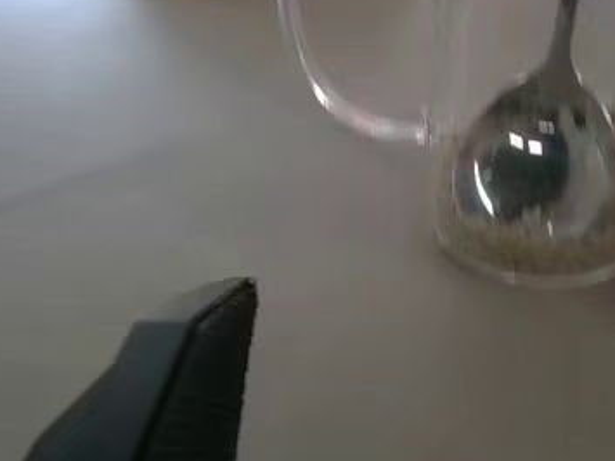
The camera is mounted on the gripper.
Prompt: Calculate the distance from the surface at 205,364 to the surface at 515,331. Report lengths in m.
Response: The distance is about 0.10 m.

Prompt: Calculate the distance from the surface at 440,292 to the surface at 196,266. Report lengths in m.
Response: The distance is about 0.07 m.

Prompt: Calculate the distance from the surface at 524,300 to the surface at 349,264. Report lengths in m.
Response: The distance is about 0.05 m.

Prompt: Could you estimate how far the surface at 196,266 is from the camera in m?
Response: It's about 0.19 m away.

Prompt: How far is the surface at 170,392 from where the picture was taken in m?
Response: It's 0.07 m away.

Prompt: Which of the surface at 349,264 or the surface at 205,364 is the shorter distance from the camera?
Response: The closer one is the surface at 205,364.

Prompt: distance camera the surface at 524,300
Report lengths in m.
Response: The depth is 0.17 m.

